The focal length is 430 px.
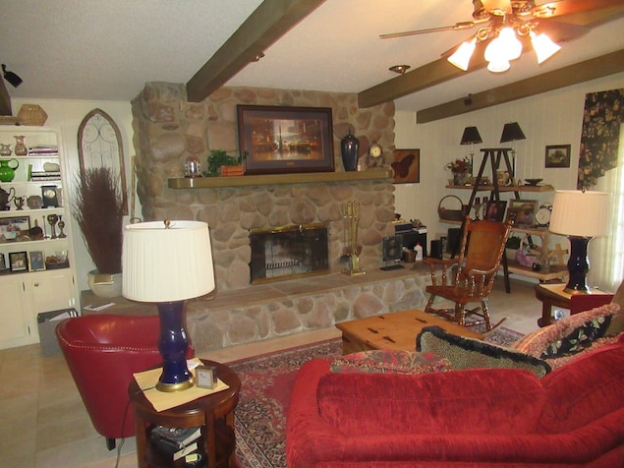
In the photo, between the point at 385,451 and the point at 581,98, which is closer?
the point at 385,451

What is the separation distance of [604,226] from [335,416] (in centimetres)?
246

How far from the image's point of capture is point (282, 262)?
450 centimetres

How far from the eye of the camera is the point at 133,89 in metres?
3.87

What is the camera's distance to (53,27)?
7.73 ft

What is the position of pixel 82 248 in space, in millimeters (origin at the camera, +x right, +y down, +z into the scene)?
(-2299, 143, 4346)

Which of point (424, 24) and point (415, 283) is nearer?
point (424, 24)

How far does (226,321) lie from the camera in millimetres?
3759

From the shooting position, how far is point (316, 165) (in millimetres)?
4465

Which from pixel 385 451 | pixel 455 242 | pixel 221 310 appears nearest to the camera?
pixel 385 451

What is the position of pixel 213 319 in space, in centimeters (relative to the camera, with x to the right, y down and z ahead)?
(-84, 72, 370)

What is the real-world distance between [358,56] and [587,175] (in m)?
2.93

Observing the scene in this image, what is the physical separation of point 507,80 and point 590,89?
37.1 inches

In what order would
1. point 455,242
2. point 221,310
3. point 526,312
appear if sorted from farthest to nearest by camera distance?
point 455,242, point 526,312, point 221,310

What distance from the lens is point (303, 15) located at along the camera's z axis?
1.99 meters

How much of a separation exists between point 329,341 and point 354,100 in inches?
99.2

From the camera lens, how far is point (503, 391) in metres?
1.19

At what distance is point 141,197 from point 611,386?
13.3 feet

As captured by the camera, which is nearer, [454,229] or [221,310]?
[221,310]

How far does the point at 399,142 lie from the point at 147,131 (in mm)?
3447

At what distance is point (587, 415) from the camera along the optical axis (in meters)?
1.20

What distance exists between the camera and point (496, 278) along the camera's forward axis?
5.68m

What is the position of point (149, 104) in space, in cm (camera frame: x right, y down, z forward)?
(-140, -111, 375)
